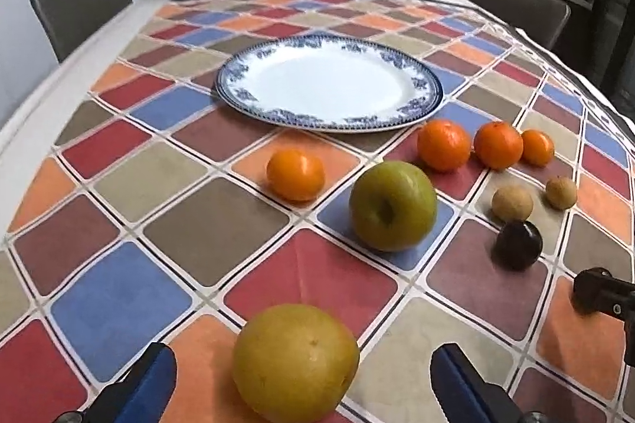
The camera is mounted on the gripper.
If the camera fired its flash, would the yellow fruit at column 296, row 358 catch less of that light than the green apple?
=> No
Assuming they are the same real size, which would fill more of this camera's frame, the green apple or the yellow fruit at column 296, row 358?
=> The yellow fruit
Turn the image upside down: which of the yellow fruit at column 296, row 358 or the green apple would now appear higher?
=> The yellow fruit
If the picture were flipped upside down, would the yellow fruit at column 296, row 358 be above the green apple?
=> Yes
